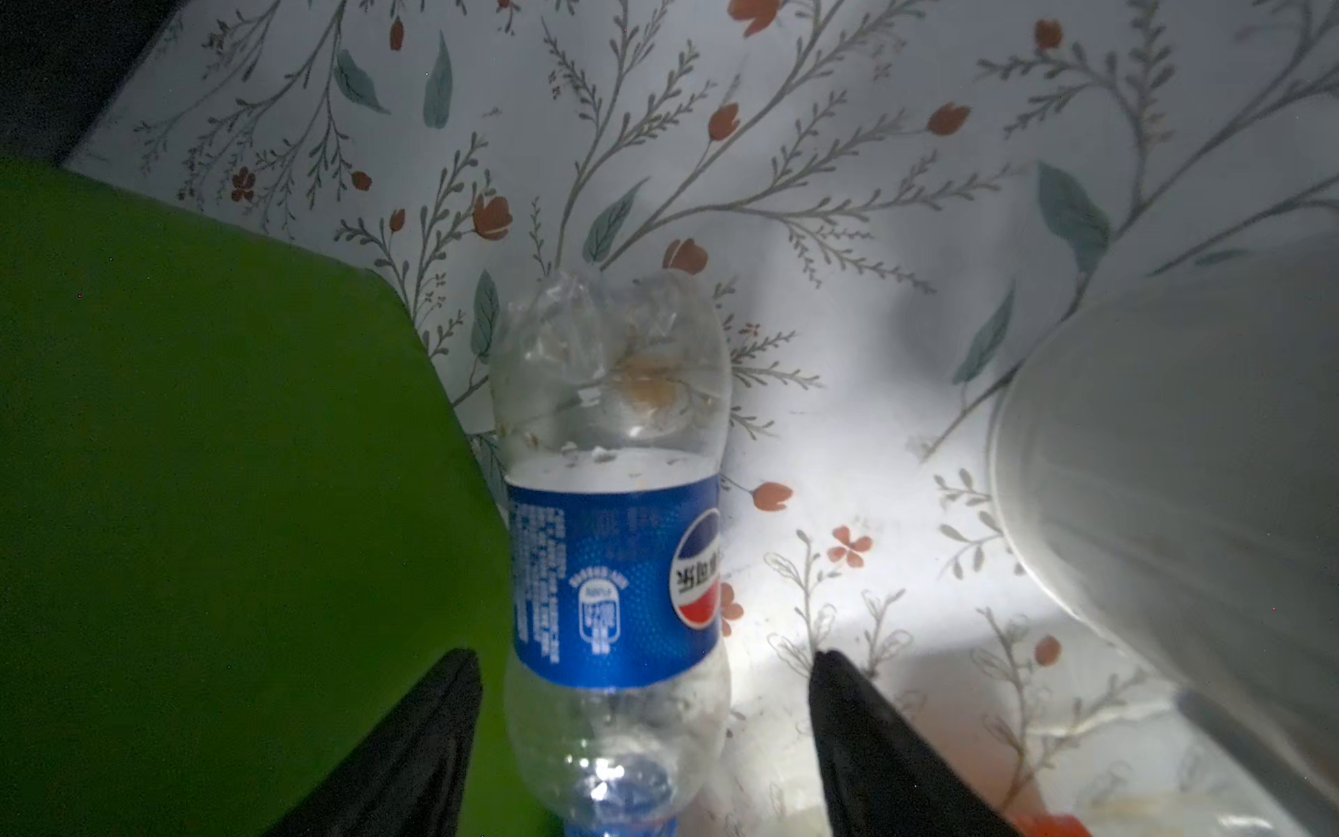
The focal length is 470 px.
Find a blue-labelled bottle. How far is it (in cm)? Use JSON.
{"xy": [621, 672], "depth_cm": 10.5}
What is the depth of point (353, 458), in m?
0.140
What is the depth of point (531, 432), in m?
0.107
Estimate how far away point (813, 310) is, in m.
0.141
